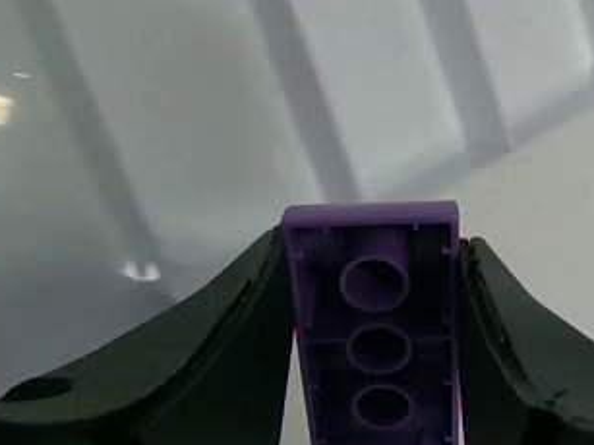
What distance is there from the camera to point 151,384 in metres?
0.08

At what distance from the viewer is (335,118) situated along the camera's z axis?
322mm

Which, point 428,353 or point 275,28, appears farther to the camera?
point 275,28

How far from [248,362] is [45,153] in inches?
7.42

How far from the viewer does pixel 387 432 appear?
6.10 inches

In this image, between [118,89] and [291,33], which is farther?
[291,33]

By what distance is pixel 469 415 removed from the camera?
0.386ft

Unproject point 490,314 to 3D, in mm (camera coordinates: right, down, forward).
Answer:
(26, 12, 100)

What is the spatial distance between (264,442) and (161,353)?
0.113 feet

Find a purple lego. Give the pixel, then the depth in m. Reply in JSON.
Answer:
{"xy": [374, 337], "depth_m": 0.148}

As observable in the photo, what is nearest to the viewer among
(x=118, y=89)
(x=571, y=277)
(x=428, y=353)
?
(x=428, y=353)

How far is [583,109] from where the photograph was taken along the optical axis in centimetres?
39.6

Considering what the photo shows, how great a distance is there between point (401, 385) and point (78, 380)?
0.08 metres

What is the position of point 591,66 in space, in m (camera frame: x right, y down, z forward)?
(0.161, -0.085, 0.394)

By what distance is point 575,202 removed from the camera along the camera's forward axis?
1.310 feet

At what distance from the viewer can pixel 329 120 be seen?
321mm

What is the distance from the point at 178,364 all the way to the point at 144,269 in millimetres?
207

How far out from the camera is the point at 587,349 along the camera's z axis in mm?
87
